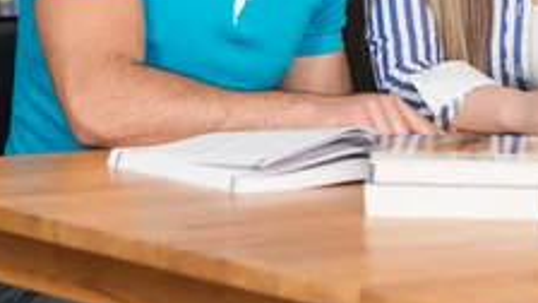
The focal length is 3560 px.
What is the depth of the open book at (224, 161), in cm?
372.6
